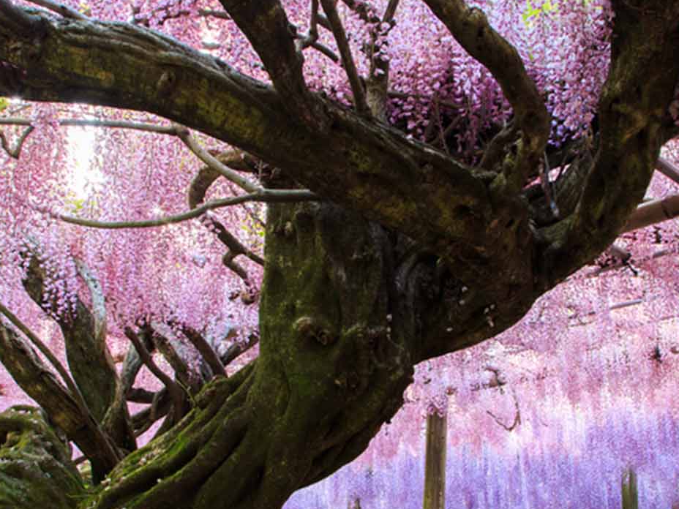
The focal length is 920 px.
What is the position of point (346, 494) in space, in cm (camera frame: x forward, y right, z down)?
(1213, 10, 315)

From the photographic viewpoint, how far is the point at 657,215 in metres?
3.90

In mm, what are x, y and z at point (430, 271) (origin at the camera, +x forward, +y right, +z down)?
(2809, 282, 52)

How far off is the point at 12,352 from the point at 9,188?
68cm

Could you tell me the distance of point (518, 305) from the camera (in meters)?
2.68

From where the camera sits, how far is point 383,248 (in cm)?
273

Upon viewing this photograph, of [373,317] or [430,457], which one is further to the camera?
[430,457]

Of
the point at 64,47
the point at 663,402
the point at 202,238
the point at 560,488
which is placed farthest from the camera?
the point at 560,488

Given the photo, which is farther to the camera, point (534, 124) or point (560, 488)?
point (560, 488)

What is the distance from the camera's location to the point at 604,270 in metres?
5.06

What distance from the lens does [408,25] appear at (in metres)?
3.18

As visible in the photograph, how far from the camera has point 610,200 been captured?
8.08ft

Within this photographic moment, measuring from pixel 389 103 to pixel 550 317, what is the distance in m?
3.45

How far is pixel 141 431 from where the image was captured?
4503 millimetres

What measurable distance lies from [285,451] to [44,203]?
1840 millimetres

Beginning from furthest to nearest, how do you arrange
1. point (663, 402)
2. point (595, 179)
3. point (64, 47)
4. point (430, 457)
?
1. point (663, 402)
2. point (430, 457)
3. point (595, 179)
4. point (64, 47)

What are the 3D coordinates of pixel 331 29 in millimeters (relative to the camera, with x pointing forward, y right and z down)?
(2085, -17, -515)

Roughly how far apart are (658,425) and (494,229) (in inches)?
300

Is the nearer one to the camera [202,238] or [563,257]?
[563,257]

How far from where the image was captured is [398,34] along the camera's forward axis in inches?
125

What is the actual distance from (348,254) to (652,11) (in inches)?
41.7

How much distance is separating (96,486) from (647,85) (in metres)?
2.40

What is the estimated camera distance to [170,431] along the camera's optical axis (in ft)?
9.83
